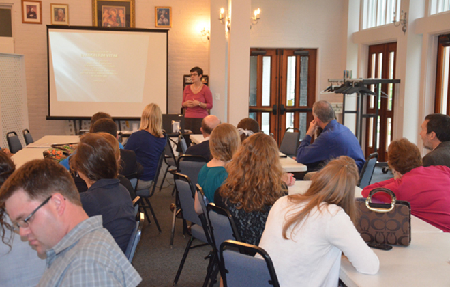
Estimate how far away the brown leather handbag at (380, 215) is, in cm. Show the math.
Endpoints: (383, 187), (383, 244)
Physical span ≈ 26.0 cm
Span in pixels = 244 − 187 = 57 px
Focal length ≈ 400 px
Distance from the camera = focal length × physical span ÷ span in pixels = 400 × 26.0 ÷ 57 = 182.5 cm
